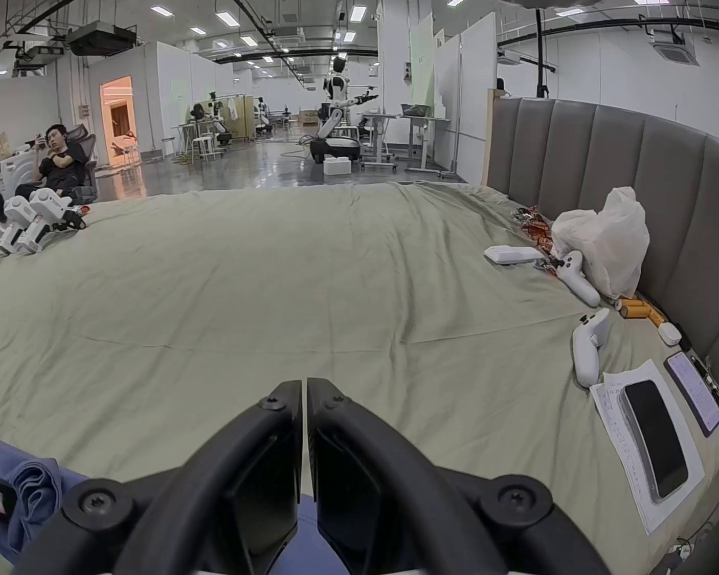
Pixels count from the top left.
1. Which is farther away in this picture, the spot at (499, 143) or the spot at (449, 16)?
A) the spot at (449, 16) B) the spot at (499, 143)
A
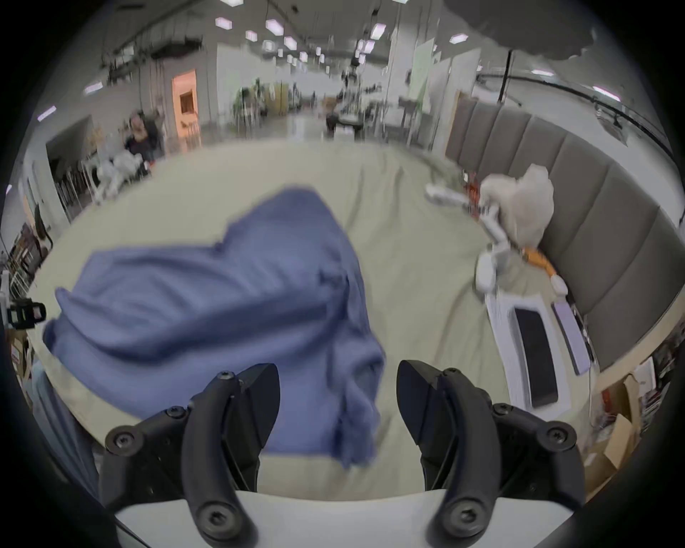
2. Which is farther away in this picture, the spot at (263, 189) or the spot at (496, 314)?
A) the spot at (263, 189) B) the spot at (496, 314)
A
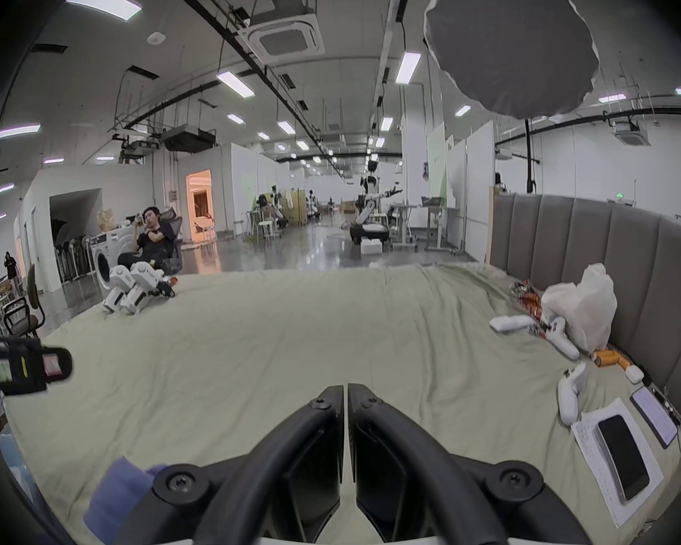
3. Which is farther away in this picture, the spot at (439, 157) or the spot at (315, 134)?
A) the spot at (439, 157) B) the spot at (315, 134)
B
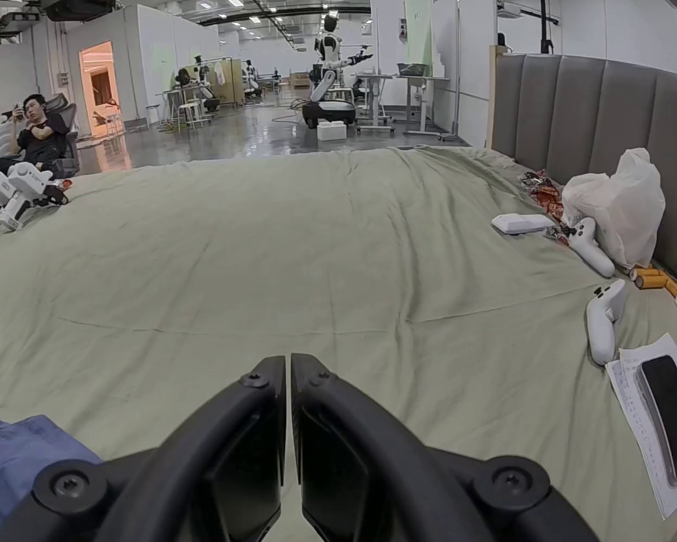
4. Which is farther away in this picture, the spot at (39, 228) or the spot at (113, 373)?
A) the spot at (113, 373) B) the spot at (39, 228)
B
